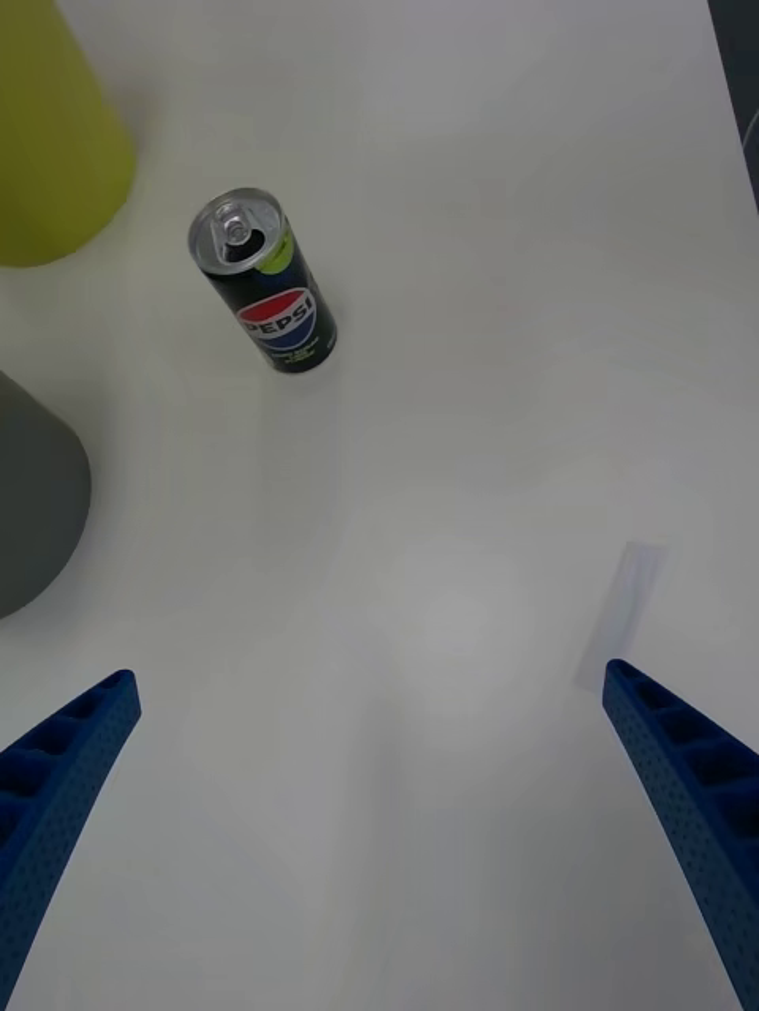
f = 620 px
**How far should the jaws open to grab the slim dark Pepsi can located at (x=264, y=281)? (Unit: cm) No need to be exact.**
5 cm

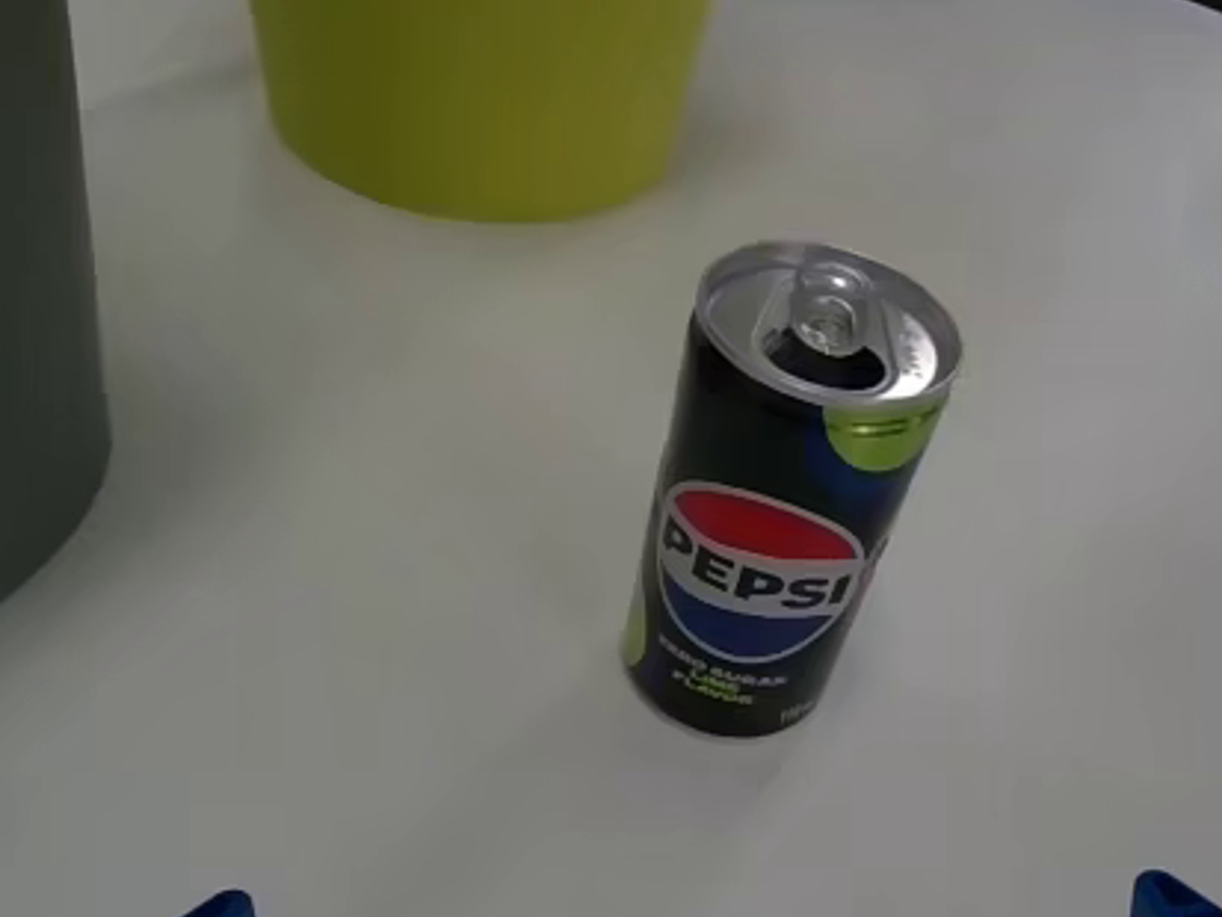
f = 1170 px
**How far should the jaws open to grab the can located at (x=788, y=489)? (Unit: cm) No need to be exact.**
5 cm

